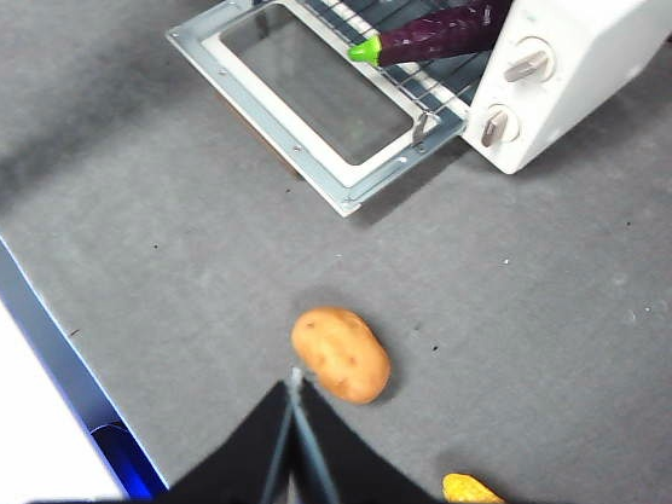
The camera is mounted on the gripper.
Q: Measured from the potato located at (331, 339), is the eggplant located at (467, 29) up or down in the camera frame?
A: up
Q: To bring the green cap located at (366, 51) to the eggplant located at (467, 29), should the robot move it toward the left or the right side of the image?
A: right
Q: Toward which side of the frame must the potato located at (331, 339) be moved to get to the eggplant located at (467, 29)? Say left or right.
A: right
Q: vertically in the picture, does the green cap located at (366, 51) go down or up to reach the potato located at (331, 339)?
A: down
Q: Is the potato located at (331, 339) less wide than 3 centimetres? True or false?
A: False
